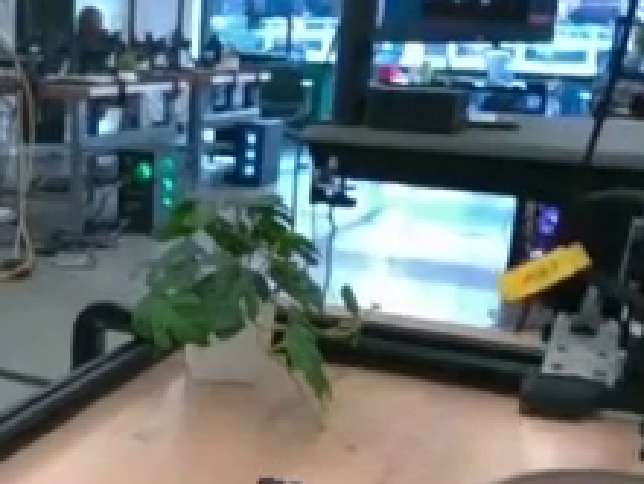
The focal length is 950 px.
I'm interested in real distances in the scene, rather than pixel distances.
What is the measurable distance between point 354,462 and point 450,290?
8.464 ft

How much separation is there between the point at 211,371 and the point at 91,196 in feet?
12.523

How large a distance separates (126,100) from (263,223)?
369.1 cm

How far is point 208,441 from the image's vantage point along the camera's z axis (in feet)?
1.947

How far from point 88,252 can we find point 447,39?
312.2 centimetres

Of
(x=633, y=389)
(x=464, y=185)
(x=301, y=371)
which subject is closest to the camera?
(x=301, y=371)

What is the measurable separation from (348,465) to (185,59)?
13.561ft

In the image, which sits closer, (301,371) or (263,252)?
(301,371)

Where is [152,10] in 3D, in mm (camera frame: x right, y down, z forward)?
(-839, -1133, 4681)

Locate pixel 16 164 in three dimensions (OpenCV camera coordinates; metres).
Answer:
(-1.420, -0.369, 4.270)

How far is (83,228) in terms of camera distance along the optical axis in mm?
4318

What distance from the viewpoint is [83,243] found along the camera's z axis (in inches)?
168.95

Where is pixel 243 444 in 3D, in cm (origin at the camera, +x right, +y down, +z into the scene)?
(-5.0, 12.8, 59.4)

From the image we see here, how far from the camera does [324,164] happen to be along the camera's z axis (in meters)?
1.320

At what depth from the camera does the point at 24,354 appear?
9.468 feet

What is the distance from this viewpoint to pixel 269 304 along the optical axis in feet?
2.230

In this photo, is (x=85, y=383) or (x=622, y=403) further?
(x=622, y=403)

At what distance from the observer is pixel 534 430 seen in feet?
2.186

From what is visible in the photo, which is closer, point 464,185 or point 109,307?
point 109,307

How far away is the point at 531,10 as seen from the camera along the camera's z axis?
5.361 ft

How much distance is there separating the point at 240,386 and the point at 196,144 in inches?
151.04

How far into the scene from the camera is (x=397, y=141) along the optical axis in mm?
1268

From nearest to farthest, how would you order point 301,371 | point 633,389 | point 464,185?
point 301,371 < point 633,389 < point 464,185
